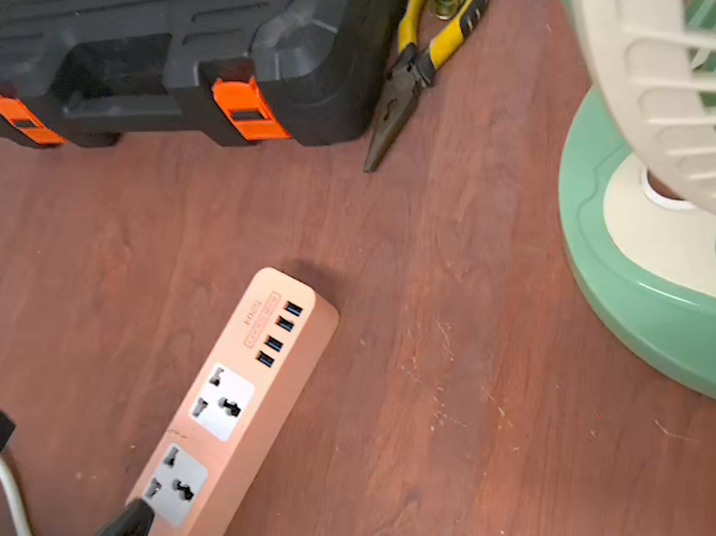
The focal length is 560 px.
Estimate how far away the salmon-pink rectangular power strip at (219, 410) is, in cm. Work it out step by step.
True size ≈ 5.8 cm
Edge pixels: (187, 392), (274, 441)
Apparent size = sqrt((274 - 187)^2 + (441 - 392)^2) = 100 px
Distance from the camera = focal length * true size / apparent size = 560 * 5.8 / 100 = 32.5 cm
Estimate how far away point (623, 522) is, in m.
0.260
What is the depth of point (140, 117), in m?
0.415
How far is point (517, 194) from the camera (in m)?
0.334
